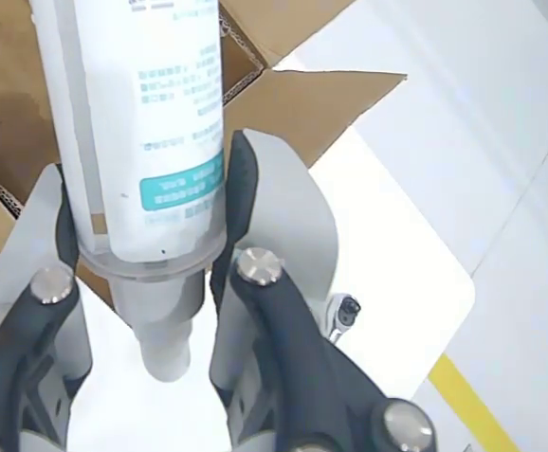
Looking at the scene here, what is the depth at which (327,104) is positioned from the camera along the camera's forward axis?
296 millimetres

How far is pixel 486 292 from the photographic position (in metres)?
1.643

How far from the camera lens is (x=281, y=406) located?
0.072 m

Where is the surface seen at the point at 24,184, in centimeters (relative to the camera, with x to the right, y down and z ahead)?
(-24.3, -3.1, 40.9)

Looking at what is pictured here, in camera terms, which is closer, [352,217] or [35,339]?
[35,339]

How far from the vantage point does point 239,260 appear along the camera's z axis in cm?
8.9

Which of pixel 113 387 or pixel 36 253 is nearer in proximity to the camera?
pixel 36 253

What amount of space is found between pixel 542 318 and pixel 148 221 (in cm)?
192.8

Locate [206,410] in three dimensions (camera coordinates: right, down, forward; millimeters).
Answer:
(-75, 197, 510)

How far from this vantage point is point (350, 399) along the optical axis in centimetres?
8.1

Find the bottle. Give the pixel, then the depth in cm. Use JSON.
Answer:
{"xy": [135, 27], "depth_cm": 7.5}

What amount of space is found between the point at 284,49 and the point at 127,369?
345 mm

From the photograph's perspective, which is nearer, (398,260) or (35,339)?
(35,339)

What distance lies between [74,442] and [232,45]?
0.398 metres

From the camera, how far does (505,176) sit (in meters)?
1.738

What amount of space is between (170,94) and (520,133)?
76.92 inches

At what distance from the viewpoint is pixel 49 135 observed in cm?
42.1

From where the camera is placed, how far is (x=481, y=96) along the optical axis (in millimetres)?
1716
